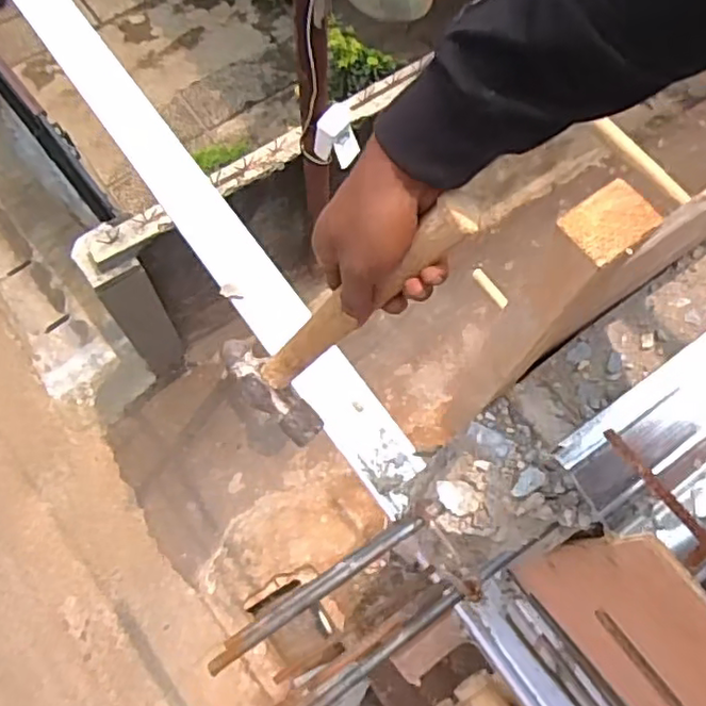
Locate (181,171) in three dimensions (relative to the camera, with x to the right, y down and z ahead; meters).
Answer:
(-0.241, -0.254, 0.926)

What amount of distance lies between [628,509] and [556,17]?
318 mm

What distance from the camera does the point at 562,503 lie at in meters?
0.49

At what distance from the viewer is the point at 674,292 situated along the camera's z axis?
556mm

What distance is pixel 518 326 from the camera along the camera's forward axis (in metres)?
0.36

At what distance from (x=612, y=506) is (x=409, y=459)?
37.0 cm

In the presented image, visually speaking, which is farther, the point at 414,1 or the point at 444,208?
the point at 414,1

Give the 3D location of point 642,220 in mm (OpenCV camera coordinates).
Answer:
(114, -52, 262)

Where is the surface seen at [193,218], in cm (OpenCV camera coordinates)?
(-21.8, -18.3, 90.2)

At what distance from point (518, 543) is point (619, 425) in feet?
0.38

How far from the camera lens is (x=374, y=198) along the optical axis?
38.5cm

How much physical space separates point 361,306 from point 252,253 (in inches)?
18.67

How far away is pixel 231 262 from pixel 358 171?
514 mm

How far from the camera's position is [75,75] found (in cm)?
100.6

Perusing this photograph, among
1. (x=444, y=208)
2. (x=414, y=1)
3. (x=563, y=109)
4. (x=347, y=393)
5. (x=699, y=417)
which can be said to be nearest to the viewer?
(x=563, y=109)

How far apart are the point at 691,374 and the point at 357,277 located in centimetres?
26.0

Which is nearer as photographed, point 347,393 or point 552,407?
point 552,407

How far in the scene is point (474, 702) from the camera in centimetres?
129.2

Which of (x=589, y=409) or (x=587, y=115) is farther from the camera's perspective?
(x=589, y=409)

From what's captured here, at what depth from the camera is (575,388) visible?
519mm

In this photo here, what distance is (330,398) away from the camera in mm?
829

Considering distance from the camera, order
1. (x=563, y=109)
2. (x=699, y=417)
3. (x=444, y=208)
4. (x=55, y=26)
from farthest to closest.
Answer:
(x=55, y=26)
(x=699, y=417)
(x=444, y=208)
(x=563, y=109)

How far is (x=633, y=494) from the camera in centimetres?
46.4
